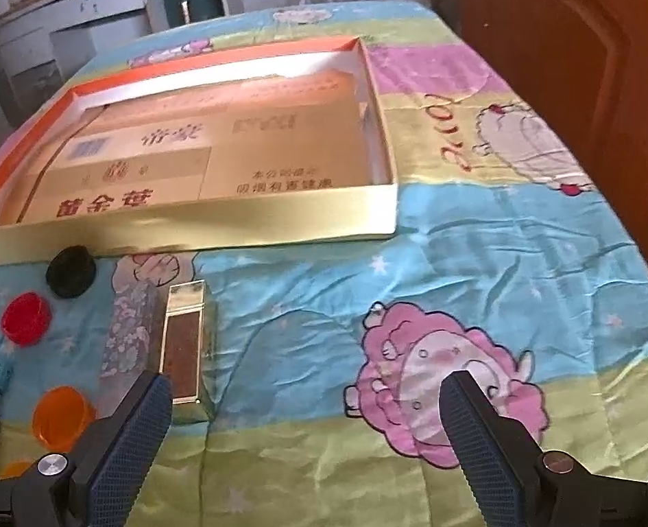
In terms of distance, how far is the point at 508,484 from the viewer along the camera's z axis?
6.8 cm

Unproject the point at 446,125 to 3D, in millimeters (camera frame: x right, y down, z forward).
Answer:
(89, -100, 287)

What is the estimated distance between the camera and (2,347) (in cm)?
18.3

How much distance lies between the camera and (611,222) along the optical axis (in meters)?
0.209

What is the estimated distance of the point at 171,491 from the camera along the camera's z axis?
0.437 feet

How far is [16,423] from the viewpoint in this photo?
15.2cm

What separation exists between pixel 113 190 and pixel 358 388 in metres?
0.210

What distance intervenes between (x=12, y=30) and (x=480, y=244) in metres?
2.131

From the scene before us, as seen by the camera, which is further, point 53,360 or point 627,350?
point 53,360

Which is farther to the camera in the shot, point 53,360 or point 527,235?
point 527,235

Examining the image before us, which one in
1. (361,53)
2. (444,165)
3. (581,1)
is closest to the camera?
(444,165)

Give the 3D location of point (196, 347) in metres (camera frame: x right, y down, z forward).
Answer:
(-0.049, 0.033, 0.158)

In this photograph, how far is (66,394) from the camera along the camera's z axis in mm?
151

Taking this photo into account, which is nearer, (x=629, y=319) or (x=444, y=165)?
(x=629, y=319)

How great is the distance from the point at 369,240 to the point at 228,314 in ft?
0.253

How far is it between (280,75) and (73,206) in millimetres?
214

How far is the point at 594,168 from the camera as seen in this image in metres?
0.558

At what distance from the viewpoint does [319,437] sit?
0.477 ft

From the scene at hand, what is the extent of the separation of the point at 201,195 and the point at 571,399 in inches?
8.84

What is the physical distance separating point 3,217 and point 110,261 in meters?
0.137

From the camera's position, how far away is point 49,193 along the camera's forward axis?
26.6 cm

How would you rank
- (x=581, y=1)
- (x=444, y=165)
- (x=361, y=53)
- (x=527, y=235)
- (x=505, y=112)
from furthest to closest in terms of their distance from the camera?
(x=581, y=1), (x=361, y=53), (x=505, y=112), (x=444, y=165), (x=527, y=235)

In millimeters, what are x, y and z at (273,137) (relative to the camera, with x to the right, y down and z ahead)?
(-34, -86, 280)
